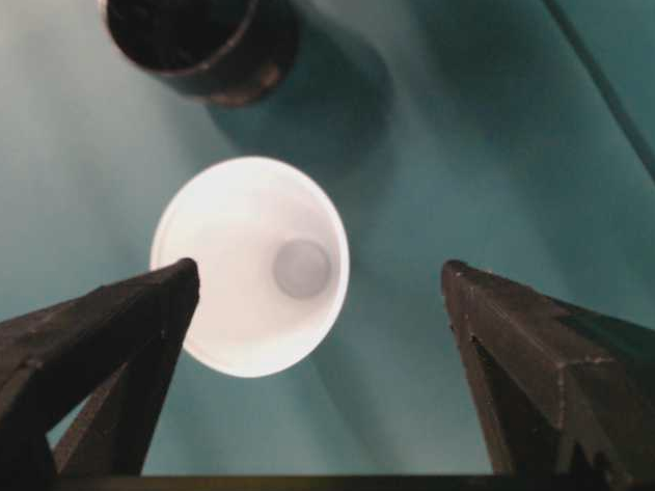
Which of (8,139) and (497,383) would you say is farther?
(8,139)

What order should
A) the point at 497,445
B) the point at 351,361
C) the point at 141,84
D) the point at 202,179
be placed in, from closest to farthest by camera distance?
1. the point at 497,445
2. the point at 202,179
3. the point at 351,361
4. the point at 141,84

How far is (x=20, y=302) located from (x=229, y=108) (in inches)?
6.11

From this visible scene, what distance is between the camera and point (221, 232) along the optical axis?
28.5cm

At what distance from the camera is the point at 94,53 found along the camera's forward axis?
1.161 feet

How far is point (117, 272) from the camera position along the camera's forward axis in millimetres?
338

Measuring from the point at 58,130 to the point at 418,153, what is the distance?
195 millimetres

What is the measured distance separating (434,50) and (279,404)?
7.28 inches

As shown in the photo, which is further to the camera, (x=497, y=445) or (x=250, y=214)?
(x=250, y=214)

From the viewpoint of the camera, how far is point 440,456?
29.3 centimetres

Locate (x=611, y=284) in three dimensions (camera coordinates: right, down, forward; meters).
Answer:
(0.125, 0.017, 0.280)

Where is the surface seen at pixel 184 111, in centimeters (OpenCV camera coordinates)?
(-7.3, -6.9, 33.7)

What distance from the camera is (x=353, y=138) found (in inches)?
12.37

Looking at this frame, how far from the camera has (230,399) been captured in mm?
320

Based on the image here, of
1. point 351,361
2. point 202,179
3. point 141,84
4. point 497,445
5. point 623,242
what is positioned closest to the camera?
point 497,445

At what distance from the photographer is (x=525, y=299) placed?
0.092 metres

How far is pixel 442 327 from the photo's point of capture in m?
0.297

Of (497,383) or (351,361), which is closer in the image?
(497,383)

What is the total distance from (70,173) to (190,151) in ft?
0.231

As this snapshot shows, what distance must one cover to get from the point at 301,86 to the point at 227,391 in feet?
0.510

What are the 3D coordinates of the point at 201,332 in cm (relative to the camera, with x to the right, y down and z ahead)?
(-5.1, 3.6, 26.5)

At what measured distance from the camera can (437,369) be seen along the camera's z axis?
0.297m

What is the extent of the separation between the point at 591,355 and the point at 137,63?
250 mm
